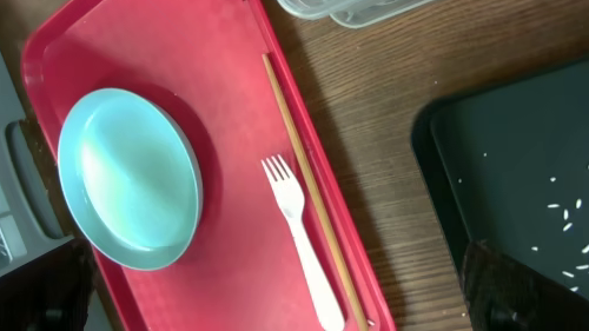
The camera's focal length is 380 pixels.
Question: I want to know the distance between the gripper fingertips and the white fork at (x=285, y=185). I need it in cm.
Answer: Around 22.1 centimetres.

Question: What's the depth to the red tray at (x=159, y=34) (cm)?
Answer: Around 35.1 centimetres.

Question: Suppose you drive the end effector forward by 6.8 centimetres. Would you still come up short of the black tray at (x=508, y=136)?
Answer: Yes.

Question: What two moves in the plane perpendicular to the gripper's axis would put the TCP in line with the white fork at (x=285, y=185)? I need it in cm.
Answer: 0.5 centimetres to the right, 11.0 centimetres down.

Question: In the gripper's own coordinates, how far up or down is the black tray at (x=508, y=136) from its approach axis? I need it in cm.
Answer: 4.2 centimetres down.

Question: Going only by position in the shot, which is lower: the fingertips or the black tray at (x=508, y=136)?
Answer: The fingertips.

